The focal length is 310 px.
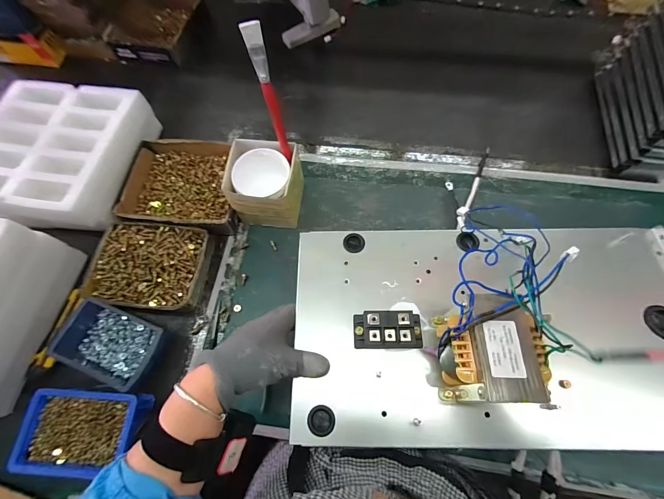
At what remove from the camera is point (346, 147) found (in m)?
0.640

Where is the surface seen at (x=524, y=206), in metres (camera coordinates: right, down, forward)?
(0.359, -0.080, 0.574)

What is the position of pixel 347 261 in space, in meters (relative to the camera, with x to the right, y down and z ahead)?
(0.021, 0.016, 0.415)

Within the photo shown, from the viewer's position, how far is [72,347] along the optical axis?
1.552 feet

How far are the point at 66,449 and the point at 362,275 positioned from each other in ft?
1.523

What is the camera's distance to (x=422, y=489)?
0.314 meters

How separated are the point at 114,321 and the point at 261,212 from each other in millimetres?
297

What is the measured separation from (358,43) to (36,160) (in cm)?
69.5

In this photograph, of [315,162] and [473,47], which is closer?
[315,162]

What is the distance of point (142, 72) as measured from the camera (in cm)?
78.9

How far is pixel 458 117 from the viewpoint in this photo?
663 mm

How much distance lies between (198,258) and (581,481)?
64.5 cm

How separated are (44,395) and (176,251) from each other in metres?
0.257

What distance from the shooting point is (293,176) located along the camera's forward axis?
49.7cm

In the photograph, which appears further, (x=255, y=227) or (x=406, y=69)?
(x=406, y=69)

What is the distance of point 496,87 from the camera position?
662 mm

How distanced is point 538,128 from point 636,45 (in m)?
0.191

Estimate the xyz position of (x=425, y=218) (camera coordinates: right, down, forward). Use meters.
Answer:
(0.172, -0.058, 0.566)

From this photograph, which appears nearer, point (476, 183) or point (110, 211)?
point (110, 211)

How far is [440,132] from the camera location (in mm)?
649

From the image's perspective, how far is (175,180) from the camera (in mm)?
606

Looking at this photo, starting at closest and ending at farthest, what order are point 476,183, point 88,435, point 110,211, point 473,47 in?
point 88,435
point 110,211
point 476,183
point 473,47

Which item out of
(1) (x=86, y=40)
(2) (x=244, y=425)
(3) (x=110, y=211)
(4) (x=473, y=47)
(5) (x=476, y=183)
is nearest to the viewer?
(2) (x=244, y=425)
